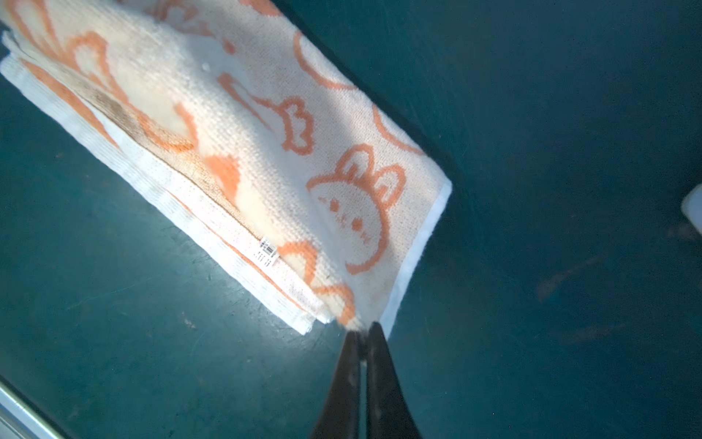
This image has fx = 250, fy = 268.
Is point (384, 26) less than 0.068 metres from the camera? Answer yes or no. No
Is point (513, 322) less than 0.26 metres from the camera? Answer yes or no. Yes
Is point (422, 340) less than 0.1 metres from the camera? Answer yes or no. No
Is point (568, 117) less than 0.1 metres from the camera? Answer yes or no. No
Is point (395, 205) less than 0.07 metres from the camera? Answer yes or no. No
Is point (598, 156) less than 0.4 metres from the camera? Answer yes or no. Yes
